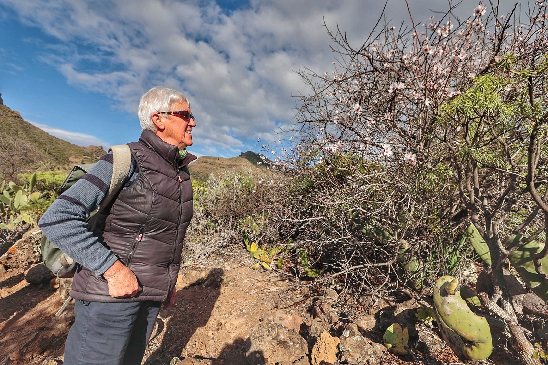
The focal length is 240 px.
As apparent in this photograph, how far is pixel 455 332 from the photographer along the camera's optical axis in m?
1.76

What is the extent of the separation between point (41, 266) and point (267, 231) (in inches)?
139

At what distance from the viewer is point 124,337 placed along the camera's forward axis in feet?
4.44

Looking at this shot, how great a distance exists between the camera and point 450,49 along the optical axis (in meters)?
2.89

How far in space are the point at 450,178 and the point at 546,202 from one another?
41.3 inches

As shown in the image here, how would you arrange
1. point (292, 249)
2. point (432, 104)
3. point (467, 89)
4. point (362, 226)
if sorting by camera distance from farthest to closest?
point (292, 249), point (362, 226), point (432, 104), point (467, 89)

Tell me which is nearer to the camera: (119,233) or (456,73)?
(119,233)

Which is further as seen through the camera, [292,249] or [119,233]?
[292,249]

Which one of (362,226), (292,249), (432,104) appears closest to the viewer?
(432,104)

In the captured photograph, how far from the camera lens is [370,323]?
2.39 meters

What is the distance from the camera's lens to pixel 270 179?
5086 mm

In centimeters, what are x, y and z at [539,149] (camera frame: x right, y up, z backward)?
(171, 22, -153)

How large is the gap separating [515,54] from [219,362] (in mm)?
4192

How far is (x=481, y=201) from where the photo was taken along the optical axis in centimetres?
235

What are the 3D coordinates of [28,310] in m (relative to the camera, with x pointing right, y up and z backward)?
(-3.16, -1.65, -3.05)

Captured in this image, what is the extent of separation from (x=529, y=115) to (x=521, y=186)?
1.40 m

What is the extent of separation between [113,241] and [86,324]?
0.45 meters

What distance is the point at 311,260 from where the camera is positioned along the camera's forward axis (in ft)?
12.7

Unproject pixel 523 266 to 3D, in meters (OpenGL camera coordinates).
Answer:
(2.14, -0.73, -2.03)

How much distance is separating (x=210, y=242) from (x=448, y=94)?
4288 mm

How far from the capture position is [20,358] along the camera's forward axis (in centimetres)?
221

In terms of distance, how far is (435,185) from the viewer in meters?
2.66

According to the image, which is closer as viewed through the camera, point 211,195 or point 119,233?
point 119,233
